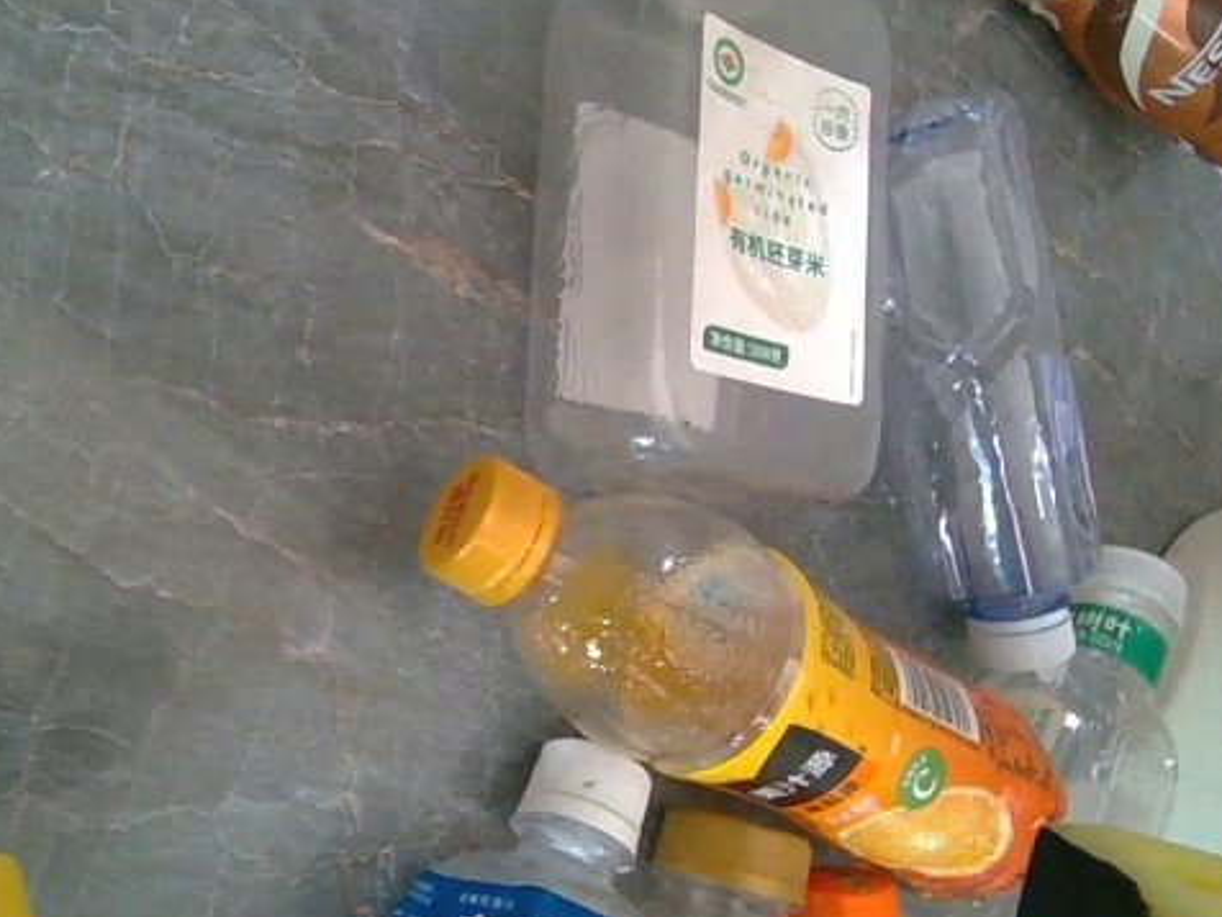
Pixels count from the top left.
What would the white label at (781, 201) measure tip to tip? 8.5 centimetres.
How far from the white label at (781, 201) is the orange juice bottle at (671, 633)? 11.2 centimetres.
